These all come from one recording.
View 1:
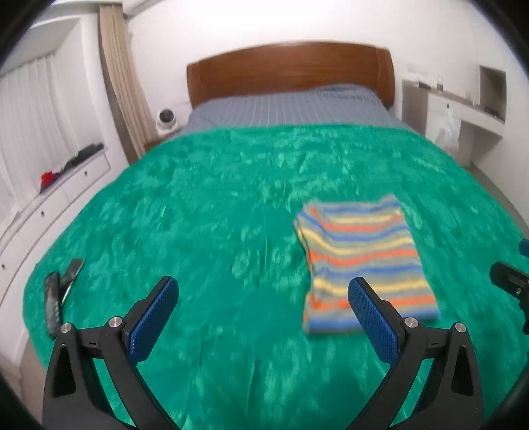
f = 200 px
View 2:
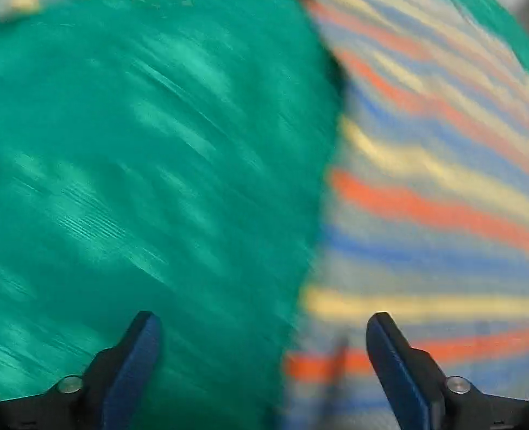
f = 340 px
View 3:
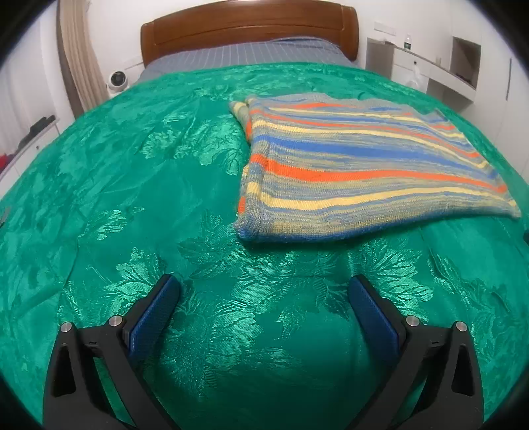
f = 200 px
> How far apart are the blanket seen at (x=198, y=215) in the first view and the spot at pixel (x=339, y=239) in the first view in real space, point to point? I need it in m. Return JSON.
{"value_m": 0.291}
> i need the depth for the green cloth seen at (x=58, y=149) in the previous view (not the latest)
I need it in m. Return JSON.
{"value_m": 0.121}
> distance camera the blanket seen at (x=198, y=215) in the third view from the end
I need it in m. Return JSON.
{"value_m": 0.430}
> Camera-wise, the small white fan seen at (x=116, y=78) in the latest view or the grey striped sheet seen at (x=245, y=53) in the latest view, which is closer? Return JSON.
{"value": "grey striped sheet"}
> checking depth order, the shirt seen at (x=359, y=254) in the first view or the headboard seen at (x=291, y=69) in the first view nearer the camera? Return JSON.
{"value": "shirt"}
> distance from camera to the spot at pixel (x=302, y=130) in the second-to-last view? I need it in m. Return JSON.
{"value_m": 0.162}
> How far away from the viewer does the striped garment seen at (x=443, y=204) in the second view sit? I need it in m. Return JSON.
{"value_m": 0.166}
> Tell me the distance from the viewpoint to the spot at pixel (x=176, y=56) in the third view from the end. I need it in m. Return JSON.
{"value_m": 1.441}
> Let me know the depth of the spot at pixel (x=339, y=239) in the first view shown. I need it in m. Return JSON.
{"value_m": 0.309}
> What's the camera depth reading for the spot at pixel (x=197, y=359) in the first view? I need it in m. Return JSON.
{"value_m": 0.197}
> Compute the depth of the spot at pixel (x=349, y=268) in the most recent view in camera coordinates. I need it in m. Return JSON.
{"value_m": 0.092}
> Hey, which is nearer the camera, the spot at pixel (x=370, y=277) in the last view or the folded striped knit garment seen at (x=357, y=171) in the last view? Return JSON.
{"value": "spot at pixel (x=370, y=277) in the last view"}
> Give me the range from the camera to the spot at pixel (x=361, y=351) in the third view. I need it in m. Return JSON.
{"value_m": 0.066}
